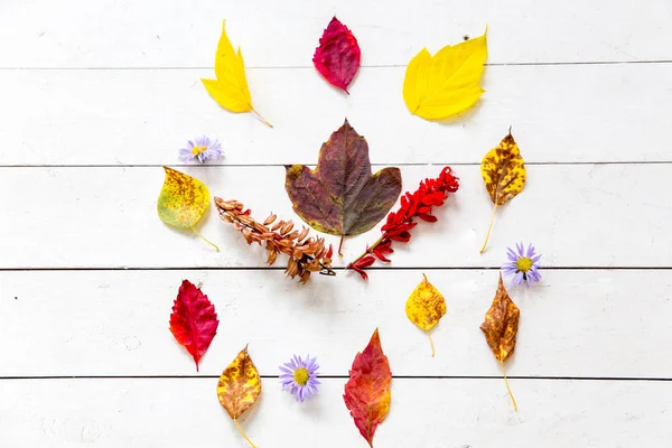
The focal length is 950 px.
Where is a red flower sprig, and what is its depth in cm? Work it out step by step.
Position in the image: (407, 218)
Opposite edges: (356, 271), (451, 170)
Span in the image = sqrt((451 - 356)^2 + (271 - 170)^2) = 139 px
True span: about 11.6 cm
Depth = focal length * true span / span in the image = 950 * 11.6 / 139 = 79.3 cm
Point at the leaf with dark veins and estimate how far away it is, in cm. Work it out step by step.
Position in the image: (343, 187)
Opposite edges: (287, 193), (400, 180)
Span in the image = sqrt((400 - 287)^2 + (193 - 180)^2) = 114 px
True span: about 9.5 cm
Depth = focal length * true span / span in the image = 950 * 9.5 / 114 = 79.2 cm
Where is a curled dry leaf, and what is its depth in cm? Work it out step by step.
Position in the image: (502, 328)
Opposite edges: (500, 272), (513, 408)
Span in the image = sqrt((513 - 500)^2 + (408 - 272)^2) = 137 px
True span: about 11.4 cm
Depth = focal length * true span / span in the image = 950 * 11.4 / 137 = 79.1 cm
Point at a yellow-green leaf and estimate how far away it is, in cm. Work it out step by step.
Position in the image: (503, 175)
Opposite edges: (482, 252), (510, 129)
Span in the image = sqrt((510 - 482)^2 + (252 - 129)^2) = 126 px
True span: about 10.7 cm
Depth = focal length * true span / span in the image = 950 * 10.7 / 126 = 80.7 cm
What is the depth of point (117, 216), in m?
0.812
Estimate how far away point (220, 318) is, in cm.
80.5
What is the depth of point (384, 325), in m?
0.802
